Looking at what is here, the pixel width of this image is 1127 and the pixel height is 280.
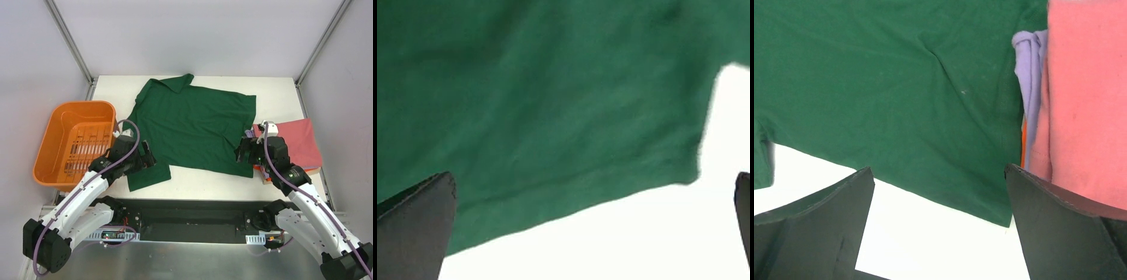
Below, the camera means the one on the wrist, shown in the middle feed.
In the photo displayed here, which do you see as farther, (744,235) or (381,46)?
(381,46)

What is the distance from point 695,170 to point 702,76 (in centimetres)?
5.3

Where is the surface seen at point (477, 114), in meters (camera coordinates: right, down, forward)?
(-0.037, -0.011, 0.210)

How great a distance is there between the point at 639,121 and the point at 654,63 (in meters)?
0.030

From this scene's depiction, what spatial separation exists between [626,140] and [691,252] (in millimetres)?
92

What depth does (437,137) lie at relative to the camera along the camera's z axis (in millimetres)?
208

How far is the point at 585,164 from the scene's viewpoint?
0.236 meters

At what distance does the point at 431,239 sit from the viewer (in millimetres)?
132

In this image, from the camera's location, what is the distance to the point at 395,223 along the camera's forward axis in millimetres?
109

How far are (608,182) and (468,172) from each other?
7.1 centimetres

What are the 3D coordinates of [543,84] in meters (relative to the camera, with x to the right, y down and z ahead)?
(-0.009, -0.025, 0.215)

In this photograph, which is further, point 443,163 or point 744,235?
point 443,163

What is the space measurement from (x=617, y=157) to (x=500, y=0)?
0.315ft

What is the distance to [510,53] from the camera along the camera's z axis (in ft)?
0.675

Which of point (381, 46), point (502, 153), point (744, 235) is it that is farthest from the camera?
point (502, 153)

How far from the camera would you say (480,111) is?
210mm

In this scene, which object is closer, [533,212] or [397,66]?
[397,66]

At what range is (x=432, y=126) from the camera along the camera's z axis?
0.206 m

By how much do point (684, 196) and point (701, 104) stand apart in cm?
5.5

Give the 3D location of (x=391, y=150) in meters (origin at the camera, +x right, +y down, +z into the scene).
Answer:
(-0.072, 0.004, 0.203)

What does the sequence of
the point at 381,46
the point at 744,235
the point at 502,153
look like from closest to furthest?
the point at 744,235 → the point at 381,46 → the point at 502,153

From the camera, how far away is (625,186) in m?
0.248

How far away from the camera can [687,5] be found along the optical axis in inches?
8.80
